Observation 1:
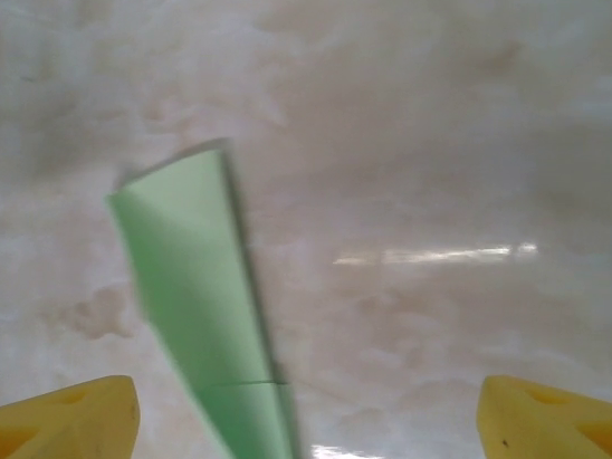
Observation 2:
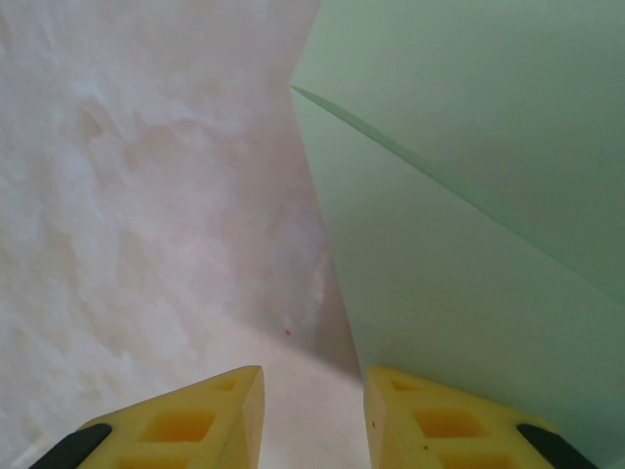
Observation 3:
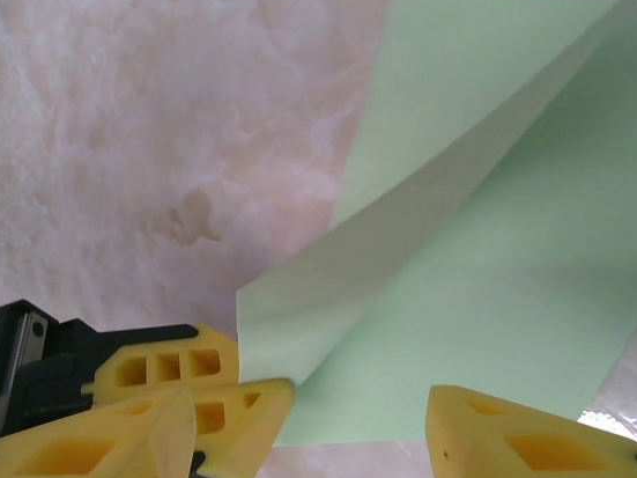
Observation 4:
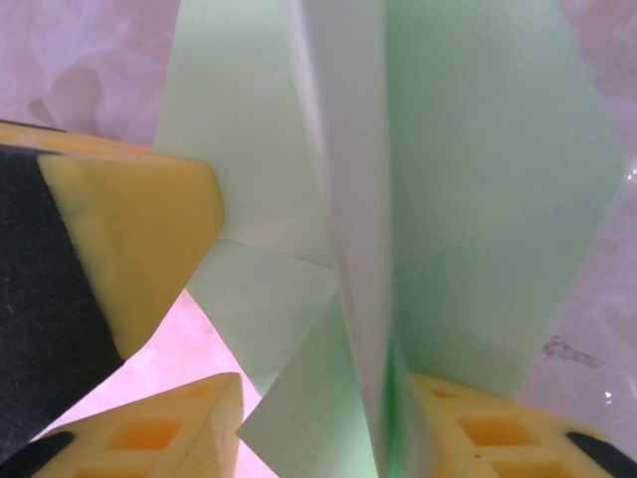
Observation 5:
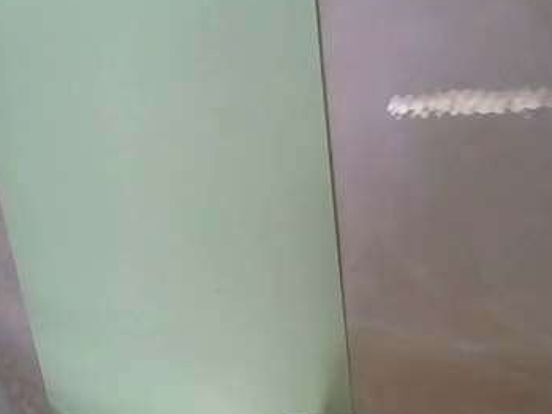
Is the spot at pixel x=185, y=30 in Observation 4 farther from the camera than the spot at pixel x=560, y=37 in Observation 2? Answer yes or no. Yes
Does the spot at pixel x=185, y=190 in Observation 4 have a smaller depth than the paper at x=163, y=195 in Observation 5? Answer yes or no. Yes
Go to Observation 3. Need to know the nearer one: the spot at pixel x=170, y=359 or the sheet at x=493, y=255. The sheet at x=493, y=255
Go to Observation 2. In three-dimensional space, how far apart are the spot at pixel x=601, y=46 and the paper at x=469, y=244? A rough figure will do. ~4 cm
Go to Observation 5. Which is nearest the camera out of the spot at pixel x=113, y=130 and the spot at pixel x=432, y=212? The spot at pixel x=432, y=212
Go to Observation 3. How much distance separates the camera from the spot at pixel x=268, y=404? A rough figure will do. ~14 cm
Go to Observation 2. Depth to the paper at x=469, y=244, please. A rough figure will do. ~8 cm
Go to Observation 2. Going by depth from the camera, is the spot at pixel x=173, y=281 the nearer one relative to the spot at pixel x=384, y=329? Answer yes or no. No
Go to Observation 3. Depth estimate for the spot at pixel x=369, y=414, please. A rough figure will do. ~17 cm
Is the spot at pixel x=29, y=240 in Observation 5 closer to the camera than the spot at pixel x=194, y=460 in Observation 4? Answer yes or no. No
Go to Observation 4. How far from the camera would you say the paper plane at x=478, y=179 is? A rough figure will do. ~9 cm
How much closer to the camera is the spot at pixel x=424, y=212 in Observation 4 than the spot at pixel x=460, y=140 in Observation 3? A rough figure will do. 4 cm
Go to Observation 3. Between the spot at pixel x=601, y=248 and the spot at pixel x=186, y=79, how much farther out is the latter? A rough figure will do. ~10 cm
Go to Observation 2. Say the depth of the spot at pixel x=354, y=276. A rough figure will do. ~9 cm
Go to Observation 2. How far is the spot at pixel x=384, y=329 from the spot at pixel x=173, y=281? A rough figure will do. ~7 cm
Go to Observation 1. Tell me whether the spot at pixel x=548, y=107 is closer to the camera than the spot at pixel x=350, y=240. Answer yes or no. Yes
